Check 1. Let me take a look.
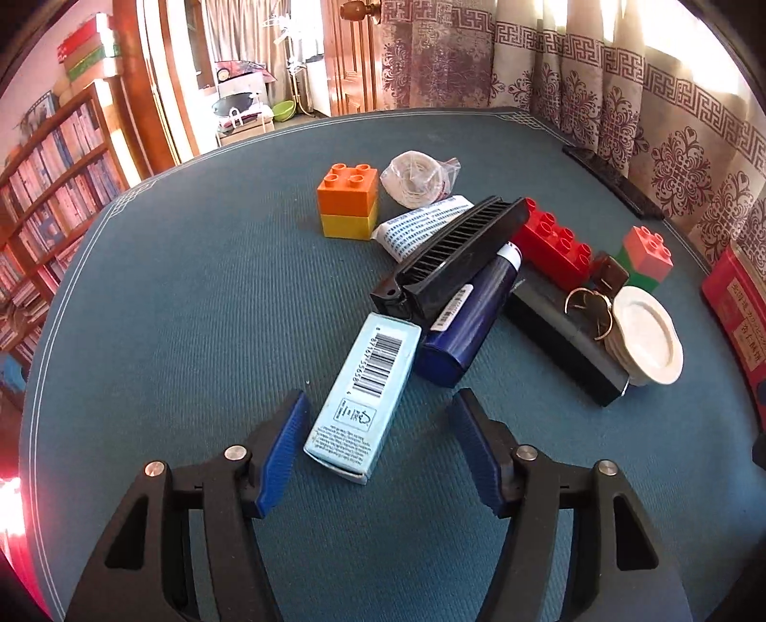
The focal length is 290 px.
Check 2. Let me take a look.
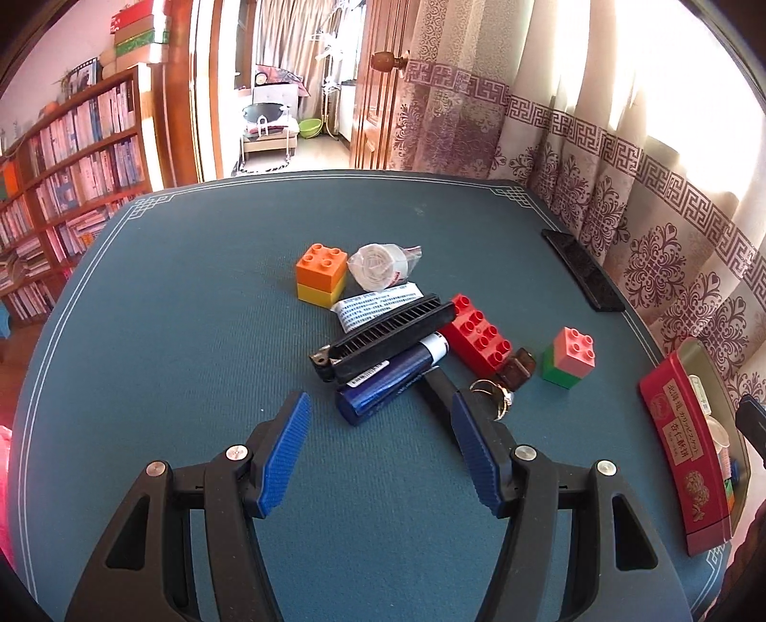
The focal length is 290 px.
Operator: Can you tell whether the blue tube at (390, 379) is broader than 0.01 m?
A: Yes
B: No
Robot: A: Yes
